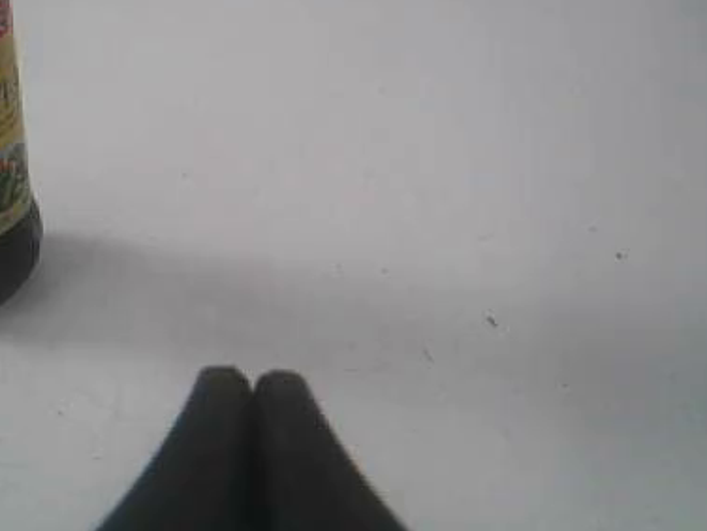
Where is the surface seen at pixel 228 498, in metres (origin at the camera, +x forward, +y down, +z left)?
(0.088, 0.022, 0.012)

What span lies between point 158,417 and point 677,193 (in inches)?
10.92

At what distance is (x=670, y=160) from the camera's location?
485 mm

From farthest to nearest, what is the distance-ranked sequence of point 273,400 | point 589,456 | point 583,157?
1. point 583,157
2. point 589,456
3. point 273,400

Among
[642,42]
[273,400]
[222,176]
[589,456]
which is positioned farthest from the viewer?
[642,42]

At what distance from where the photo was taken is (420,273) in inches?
15.49

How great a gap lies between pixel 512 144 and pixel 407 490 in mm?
226

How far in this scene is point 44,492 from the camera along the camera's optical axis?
0.290 m

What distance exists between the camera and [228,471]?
9.1cm

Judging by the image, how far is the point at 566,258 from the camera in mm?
414

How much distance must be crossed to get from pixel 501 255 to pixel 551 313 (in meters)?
0.037

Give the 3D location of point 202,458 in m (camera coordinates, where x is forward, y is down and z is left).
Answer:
(0.092, 0.019, 0.015)

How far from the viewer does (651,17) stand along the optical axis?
0.621 m

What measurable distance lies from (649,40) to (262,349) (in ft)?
1.208

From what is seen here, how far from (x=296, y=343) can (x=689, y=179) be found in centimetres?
23.0

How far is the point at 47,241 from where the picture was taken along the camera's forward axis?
1.244ft

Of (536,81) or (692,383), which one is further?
(536,81)

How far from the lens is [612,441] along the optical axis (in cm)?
33.9

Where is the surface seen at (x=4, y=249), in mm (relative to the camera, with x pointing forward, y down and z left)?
(330, -5, 128)

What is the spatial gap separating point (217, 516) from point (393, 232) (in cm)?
33.3

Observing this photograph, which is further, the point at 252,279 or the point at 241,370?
the point at 252,279

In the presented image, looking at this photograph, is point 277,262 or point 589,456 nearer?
point 589,456

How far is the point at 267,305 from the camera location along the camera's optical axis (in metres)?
0.367
